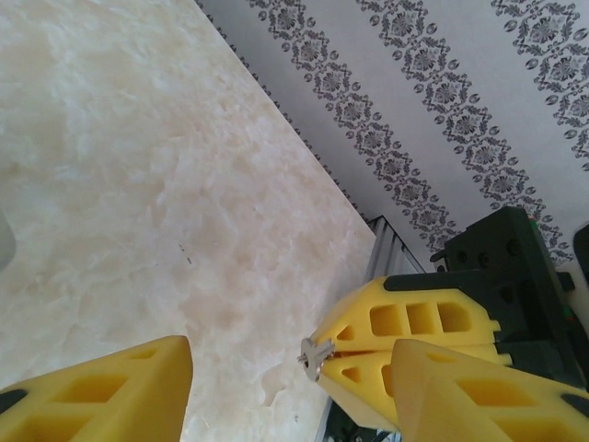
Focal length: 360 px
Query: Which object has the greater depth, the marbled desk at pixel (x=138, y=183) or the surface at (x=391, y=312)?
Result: marbled desk at pixel (x=138, y=183)
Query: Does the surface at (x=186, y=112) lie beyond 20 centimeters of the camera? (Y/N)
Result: Y.
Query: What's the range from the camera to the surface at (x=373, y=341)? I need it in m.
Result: 0.123
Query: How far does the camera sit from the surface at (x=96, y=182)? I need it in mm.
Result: 308
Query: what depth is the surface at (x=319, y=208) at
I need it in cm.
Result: 54.4
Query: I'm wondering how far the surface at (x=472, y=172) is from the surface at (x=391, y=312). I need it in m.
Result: 0.541
